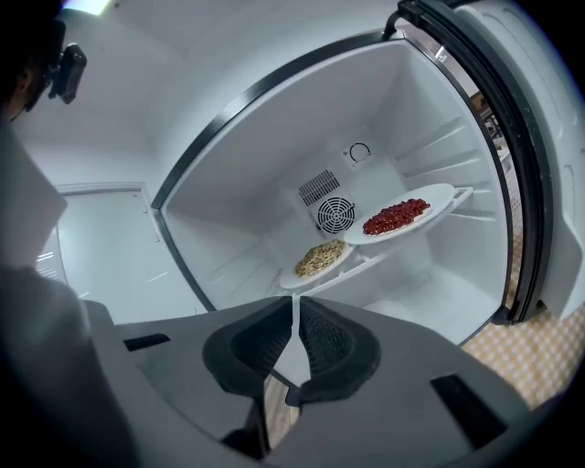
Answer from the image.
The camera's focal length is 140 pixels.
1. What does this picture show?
A gripper points into an open, mostly empty white fridge-like compartment holding two white plates of food.
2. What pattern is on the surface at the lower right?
It has a yellowish and white checked pattern.
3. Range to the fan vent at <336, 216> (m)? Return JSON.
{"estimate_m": 0.297}
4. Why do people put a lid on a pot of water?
A lid traps heat, so the water boils faster.
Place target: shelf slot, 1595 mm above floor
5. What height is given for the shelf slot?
1595 mm
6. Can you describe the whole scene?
A wide-angle view looks past dark gripper jaws into an open white fridge-like compartment. Inside, one white plate holds dark red pieces and another holds a pale, speckled food, with a round vent on the wall behind them. The open door is on the right, above a checked surface.
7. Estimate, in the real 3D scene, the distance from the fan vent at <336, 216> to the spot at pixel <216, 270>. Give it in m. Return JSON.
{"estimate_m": 0.253}
